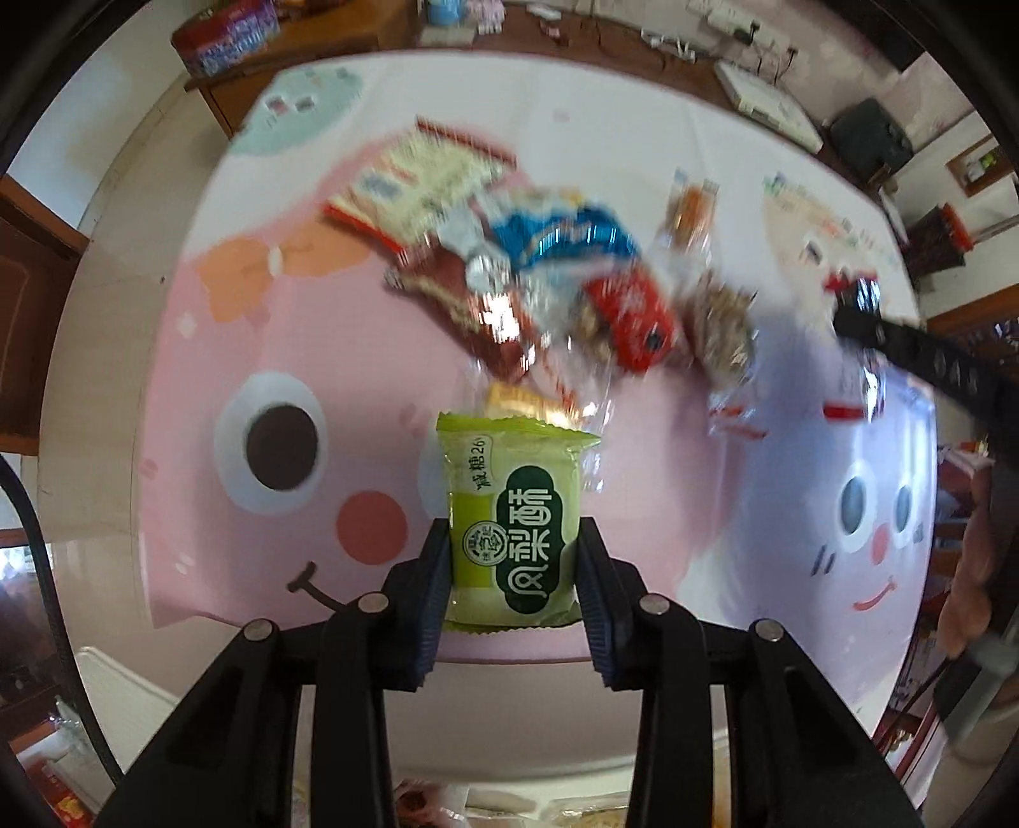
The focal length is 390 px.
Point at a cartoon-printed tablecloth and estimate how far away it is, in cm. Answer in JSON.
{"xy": [267, 332], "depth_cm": 16.8}
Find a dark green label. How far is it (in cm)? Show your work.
Position in the image: (518, 535)
Endpoints: (508, 539), (562, 540)
Size in pixels = √((562 − 508)² + (540 − 539)²) = 54 px
Physical size ≈ 1.5 cm
Distance = focal length × physical size ÷ size in pixels = 390 × 1.5 ÷ 54 = 10.8 cm
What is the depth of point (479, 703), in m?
0.16
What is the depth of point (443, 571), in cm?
9.5
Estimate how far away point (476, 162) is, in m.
0.19
